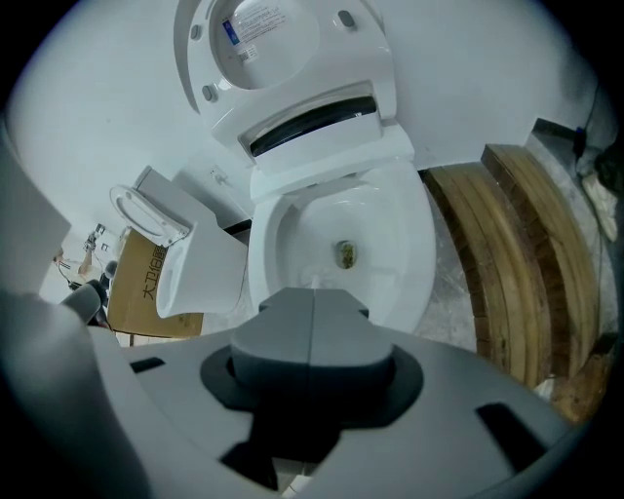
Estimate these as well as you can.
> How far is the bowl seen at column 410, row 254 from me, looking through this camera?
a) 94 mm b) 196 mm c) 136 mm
b
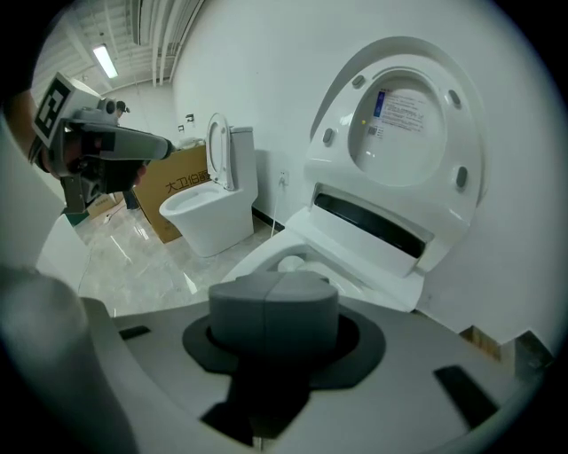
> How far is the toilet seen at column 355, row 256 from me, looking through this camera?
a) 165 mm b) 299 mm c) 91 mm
b
